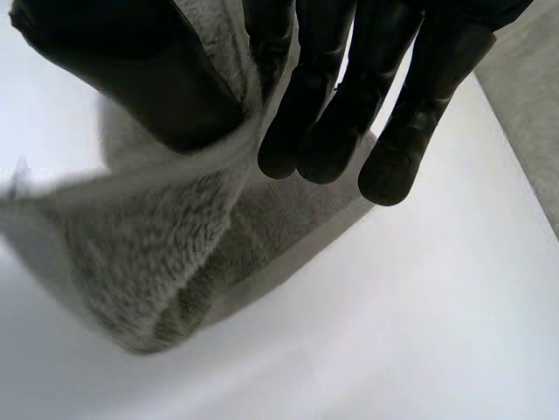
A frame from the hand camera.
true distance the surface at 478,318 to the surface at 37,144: 421 mm.
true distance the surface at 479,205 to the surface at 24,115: 492 mm.
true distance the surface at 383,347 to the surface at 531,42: 561 mm.
